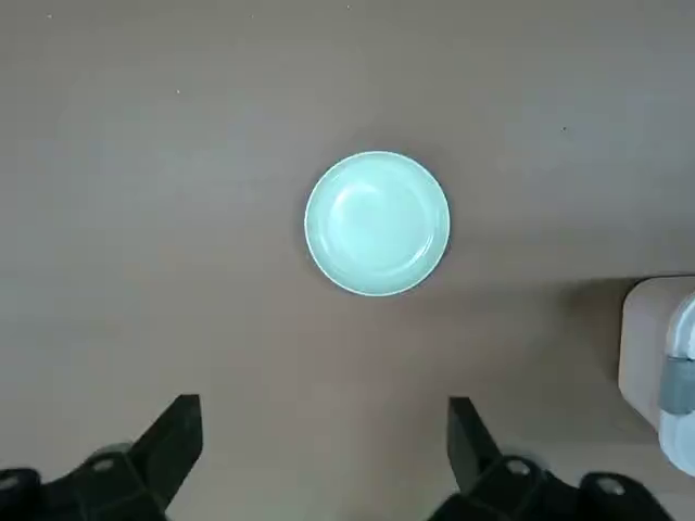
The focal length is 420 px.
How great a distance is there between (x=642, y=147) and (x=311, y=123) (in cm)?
45.9

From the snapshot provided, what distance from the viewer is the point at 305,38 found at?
1.875 ft

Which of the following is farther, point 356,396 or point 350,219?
point 356,396

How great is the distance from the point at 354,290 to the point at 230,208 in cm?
21.5

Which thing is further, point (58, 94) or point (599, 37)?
point (58, 94)

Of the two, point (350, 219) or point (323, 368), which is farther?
point (323, 368)

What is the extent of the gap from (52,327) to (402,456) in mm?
584

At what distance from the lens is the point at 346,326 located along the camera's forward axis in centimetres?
63.2

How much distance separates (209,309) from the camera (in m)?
0.64

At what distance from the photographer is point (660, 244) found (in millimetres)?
594

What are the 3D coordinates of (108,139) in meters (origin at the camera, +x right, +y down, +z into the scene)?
(-0.348, -0.184, 0.603)

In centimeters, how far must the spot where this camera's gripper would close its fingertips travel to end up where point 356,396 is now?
51.5

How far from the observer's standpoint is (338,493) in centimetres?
67.6

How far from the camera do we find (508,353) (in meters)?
0.63

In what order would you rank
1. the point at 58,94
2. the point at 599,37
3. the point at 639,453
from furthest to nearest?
1. the point at 639,453
2. the point at 58,94
3. the point at 599,37

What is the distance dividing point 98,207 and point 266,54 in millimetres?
332

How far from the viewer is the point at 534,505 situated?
8.6 centimetres

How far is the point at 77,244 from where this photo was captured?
63.0 centimetres

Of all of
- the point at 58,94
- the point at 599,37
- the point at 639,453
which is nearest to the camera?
the point at 599,37

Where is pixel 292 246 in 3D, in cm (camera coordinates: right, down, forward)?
(-8.3, -2.9, 61.7)

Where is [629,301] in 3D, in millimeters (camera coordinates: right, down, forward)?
(392, 49, 585)

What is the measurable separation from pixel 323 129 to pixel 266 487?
568 millimetres

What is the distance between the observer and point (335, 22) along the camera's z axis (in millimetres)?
567

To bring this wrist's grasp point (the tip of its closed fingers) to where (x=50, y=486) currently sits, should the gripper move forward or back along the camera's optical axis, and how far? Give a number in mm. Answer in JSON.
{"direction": "back", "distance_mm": 56}

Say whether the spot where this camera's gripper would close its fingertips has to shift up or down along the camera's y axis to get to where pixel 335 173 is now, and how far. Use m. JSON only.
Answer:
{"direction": "up", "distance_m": 0.179}

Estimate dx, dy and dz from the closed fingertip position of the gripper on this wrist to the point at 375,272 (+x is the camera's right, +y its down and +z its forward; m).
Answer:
(0.045, -0.041, 0.448)

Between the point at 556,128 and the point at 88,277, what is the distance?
0.72m
